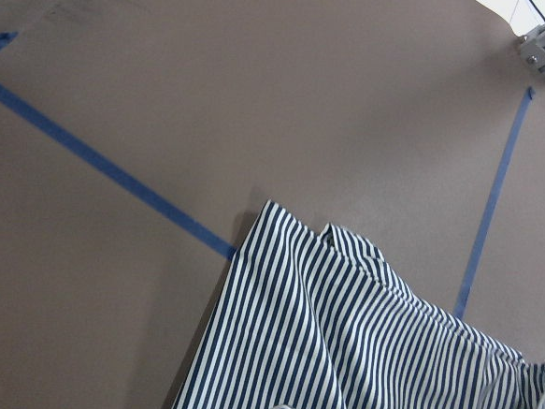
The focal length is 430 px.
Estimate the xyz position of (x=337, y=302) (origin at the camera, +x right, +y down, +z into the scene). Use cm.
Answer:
(4.8, 7.2, 31.9)

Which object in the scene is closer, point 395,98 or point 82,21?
point 82,21

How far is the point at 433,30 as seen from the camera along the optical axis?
45.6cm

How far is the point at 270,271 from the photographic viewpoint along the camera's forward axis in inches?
12.13

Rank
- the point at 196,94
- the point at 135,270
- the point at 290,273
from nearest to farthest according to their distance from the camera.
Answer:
the point at 135,270, the point at 290,273, the point at 196,94

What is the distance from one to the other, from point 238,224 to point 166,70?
0.429 ft

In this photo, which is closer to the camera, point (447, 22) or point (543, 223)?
point (543, 223)

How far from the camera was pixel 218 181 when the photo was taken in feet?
1.06

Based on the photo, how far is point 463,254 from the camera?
1.265 ft

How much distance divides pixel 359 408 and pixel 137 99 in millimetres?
271

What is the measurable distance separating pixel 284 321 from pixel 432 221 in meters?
0.17

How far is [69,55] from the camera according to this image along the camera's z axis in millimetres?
311

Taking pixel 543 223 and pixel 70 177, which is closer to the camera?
pixel 70 177

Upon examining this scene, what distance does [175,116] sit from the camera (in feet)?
1.07

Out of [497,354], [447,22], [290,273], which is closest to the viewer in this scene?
[290,273]

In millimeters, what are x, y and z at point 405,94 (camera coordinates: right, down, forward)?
(126, -104, 416)

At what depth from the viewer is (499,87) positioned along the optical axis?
46.8 centimetres

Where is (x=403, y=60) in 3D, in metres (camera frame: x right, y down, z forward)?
(0.128, -0.140, 0.428)

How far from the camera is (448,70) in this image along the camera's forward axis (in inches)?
17.62

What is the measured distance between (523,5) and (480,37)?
33.5cm

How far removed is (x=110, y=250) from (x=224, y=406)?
12.4 cm

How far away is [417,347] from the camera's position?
1.097 feet

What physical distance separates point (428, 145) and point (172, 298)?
10.64 inches
